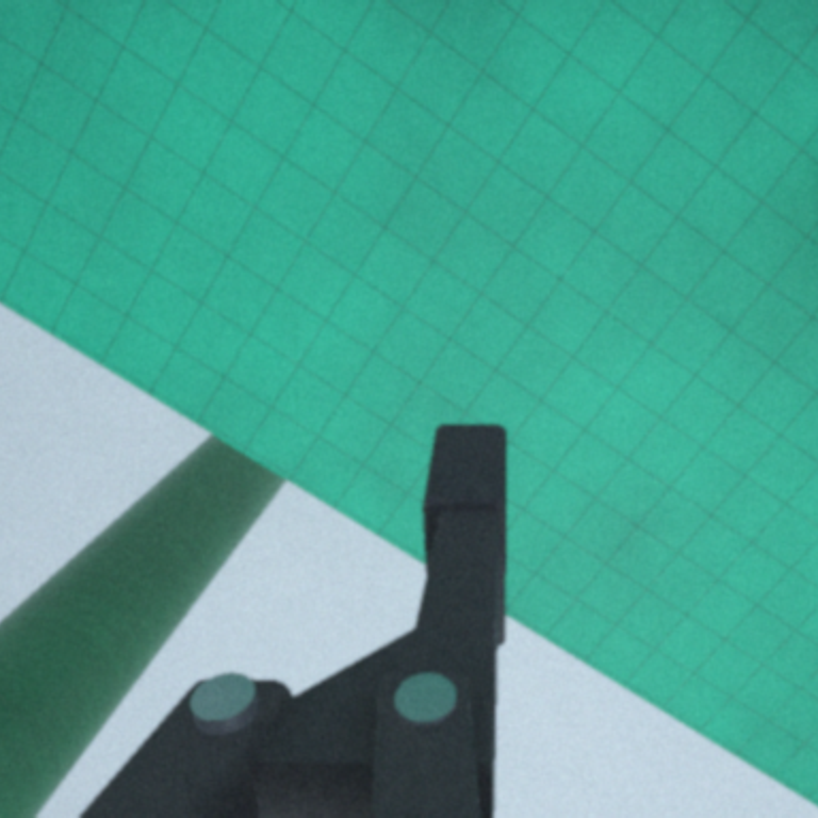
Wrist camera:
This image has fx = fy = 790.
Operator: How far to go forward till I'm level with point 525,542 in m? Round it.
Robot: About 0.13 m.
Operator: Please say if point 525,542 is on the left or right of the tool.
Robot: Left.
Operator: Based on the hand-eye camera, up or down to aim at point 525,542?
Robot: Down.
